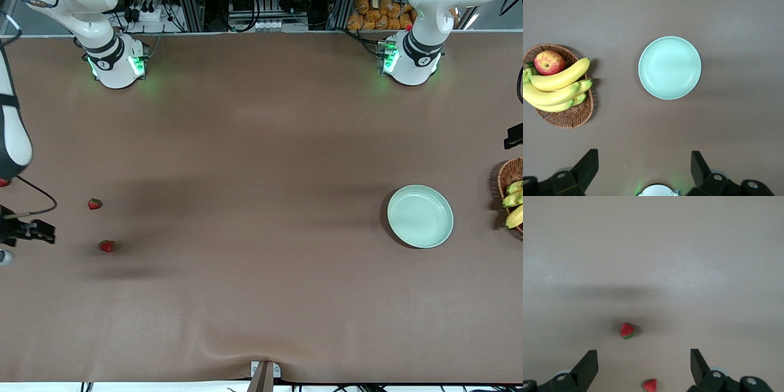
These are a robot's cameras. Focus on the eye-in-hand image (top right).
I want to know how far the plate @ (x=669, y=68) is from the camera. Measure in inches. 20.5in.
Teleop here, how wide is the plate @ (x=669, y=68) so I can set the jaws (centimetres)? 19.9cm.
